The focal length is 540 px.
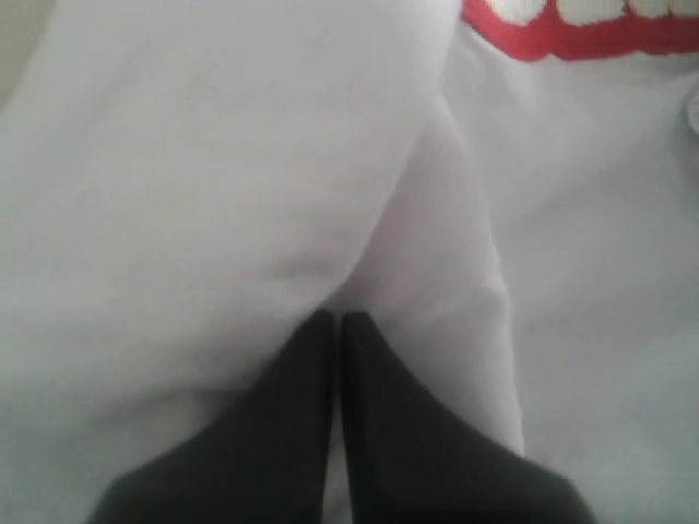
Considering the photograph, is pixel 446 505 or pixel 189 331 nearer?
pixel 446 505

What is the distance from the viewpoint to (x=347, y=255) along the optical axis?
0.436 ft

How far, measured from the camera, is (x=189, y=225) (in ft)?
0.398

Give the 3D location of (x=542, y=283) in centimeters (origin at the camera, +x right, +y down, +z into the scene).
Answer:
(5.3, 1.2, 14.8)

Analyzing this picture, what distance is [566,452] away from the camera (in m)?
0.144

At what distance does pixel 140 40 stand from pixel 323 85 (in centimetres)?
4.3

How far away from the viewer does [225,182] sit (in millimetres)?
126

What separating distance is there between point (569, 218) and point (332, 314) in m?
0.076

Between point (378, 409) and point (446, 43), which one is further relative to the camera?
point (446, 43)

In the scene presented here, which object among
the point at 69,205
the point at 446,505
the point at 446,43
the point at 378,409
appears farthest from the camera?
the point at 446,43

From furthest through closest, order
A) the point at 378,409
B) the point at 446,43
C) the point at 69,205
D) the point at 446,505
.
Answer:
the point at 446,43, the point at 69,205, the point at 378,409, the point at 446,505

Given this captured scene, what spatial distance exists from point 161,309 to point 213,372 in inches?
0.71

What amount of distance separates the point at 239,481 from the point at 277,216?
74 mm

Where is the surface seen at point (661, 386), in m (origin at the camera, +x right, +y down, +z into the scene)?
(0.092, 0.044, 0.159)

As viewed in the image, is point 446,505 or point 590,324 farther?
point 590,324

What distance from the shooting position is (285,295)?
125 mm

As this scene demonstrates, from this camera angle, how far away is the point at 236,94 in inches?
5.06

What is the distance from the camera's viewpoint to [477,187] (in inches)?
5.72

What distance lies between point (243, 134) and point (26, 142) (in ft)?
0.145

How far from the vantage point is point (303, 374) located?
0.094 m

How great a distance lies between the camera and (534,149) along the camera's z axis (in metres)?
0.153

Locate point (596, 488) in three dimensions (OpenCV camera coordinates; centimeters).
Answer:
(6.7, 6.8, 14.6)

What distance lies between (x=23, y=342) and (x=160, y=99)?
5.8 centimetres
